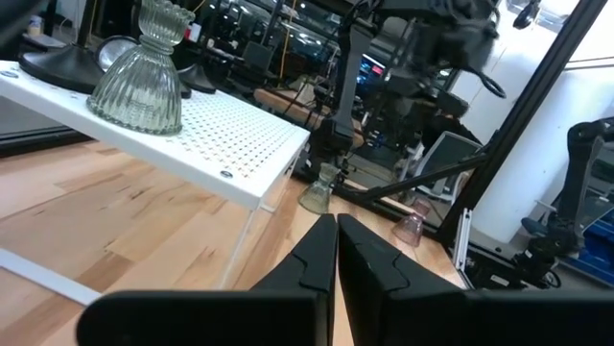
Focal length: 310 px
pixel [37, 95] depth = 22.1 centimeters
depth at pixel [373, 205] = 84.5 centimeters
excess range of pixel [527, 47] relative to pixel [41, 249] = 286.2 centimeters
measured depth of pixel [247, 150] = 29.9 centimeters
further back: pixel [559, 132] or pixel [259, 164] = Pixel [559, 132]
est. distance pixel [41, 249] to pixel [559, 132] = 361.5 centimeters
